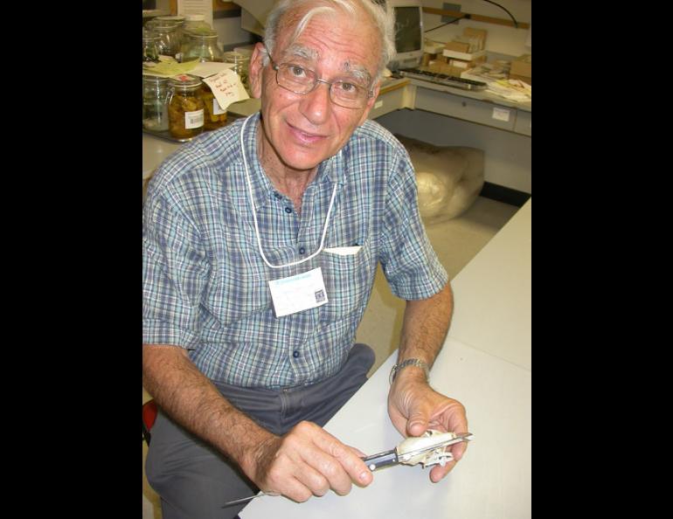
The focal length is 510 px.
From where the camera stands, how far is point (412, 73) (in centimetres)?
297

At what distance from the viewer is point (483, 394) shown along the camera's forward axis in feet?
3.39

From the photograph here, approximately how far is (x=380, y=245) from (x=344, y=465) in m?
0.63

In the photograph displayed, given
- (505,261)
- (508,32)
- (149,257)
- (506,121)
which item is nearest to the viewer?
(149,257)

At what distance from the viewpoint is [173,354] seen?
1.04 m

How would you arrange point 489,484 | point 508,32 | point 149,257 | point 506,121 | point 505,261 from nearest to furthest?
point 489,484, point 149,257, point 505,261, point 506,121, point 508,32

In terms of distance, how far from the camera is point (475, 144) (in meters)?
3.85

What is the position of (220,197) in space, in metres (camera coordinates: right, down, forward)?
(-0.24, -0.13, 1.07)

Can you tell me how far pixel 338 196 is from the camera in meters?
1.20

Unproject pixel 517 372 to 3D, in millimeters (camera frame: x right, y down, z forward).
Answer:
(388, 242, 1096)

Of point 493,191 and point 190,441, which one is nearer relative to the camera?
point 190,441

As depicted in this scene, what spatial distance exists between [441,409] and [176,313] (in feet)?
1.82

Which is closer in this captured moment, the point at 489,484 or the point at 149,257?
the point at 489,484

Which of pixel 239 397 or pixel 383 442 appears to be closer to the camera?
pixel 383 442

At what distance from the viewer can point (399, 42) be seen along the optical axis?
9.84ft

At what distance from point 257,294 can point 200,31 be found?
165 cm

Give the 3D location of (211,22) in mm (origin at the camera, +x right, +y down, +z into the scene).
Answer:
(-649, -1237, 2672)

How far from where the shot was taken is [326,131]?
3.51 ft

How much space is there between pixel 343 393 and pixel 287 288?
0.36m

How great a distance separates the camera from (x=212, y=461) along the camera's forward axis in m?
1.12

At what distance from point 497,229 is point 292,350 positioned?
268 cm

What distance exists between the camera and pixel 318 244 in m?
1.16

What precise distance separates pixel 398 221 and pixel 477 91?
194 centimetres
